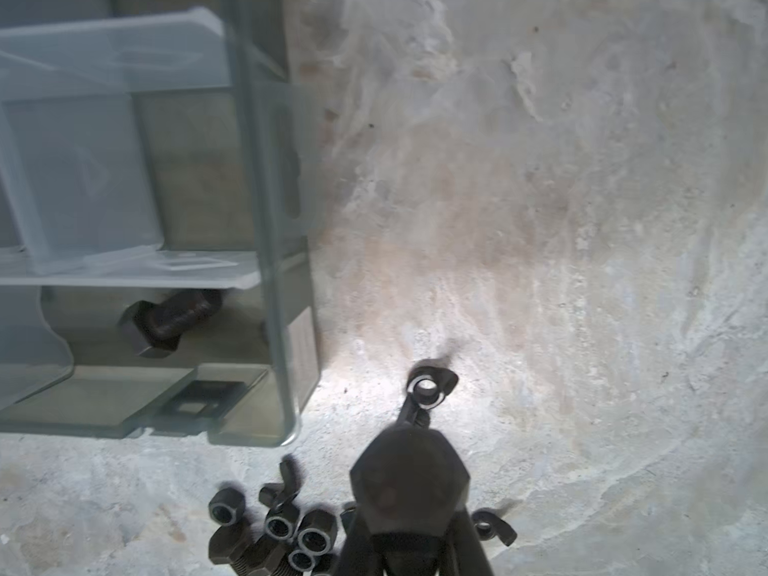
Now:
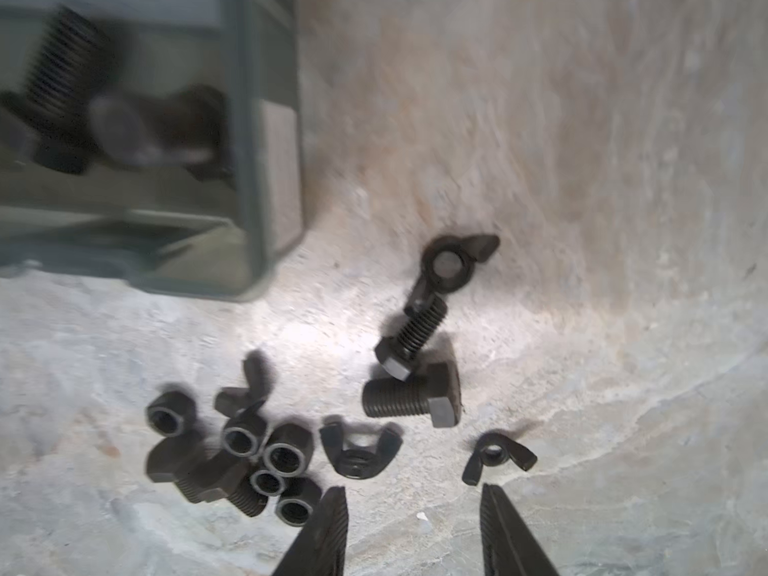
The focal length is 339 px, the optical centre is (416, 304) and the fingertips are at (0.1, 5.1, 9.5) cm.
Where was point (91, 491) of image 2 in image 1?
[163, 570]
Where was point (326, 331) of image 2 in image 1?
[342, 438]
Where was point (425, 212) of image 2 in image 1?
[406, 351]
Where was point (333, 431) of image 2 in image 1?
[351, 515]
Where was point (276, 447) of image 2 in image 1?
[307, 531]
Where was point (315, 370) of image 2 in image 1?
[334, 467]
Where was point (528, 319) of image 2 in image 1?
[495, 421]
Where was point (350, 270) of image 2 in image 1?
[356, 394]
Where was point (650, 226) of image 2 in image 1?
[577, 350]
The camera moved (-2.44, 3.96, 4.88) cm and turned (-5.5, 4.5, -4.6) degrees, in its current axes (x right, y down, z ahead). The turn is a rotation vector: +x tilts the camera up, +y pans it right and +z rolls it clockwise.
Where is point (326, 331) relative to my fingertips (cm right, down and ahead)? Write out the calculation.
Same point in image 1: (342, 438)
Lens distortion: small, but non-square pixels can throw off triangulation
Depth ≈ 15.8 cm
Right of the camera = (x − centre x) × depth ÷ focal length = (326 − 416) × 15.8 ÷ 339 = -4.2 cm
Down from the camera = (y − centre y) × depth ÷ focal length = (331 − 304) × 15.8 ÷ 339 = 1.3 cm
Offset = (right, down, depth) − fingertips = (-4.2, 1.3, 15.8) − (0.1, 5.1, 9.5) = (-4.3, -3.8, 6.3) cm
Would closing now pinch that exact spot? no
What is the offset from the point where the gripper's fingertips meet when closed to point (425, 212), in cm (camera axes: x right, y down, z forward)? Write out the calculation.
Same point in image 1: (406, 351)
Lens distortion: small, but non-square pixels can throw off triangulation
Depth ≈ 13.6 cm
Right of the camera ≈ 0.4 cm
Down from the camera ≈ -3.4 cm
Offset = (right, down, depth) − fingertips = (0.4, -3.4, 13.6) − (0.1, 5.1, 9.5) = (0.3, -8.5, 4.1) cm
Would closing now pinch that exact spot? no
